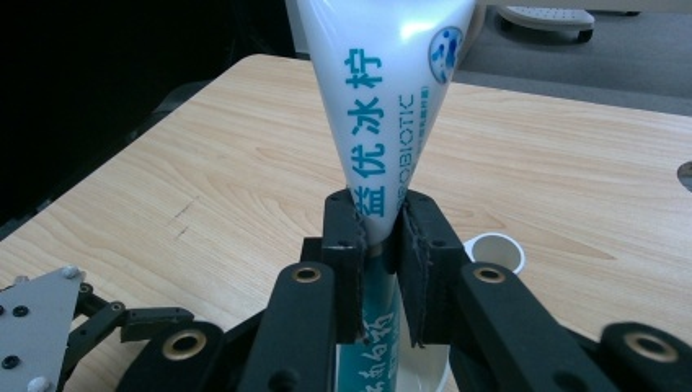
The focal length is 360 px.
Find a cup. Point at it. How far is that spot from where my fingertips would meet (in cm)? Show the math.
Where the fingertips would meet: at (373, 216), depth ≈ 11.2 cm
Cup: at (496, 249), depth ≈ 15.6 cm
Ahead = object depth - fingertip depth = 15.6 - 11.2 = 4.4 cm
Right of the fingertips ≈ 5.8 cm
Down from the fingertips ≈ 1.7 cm
Straight-line distance = √(ahead² + right² + down²) = √(4.4² + 5.8² + 1.7²) = 7.5 cm
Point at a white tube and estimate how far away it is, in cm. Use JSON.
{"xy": [384, 106], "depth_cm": 7.2}
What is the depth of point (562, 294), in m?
0.232
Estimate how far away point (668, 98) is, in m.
1.185
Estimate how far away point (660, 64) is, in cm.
131.5
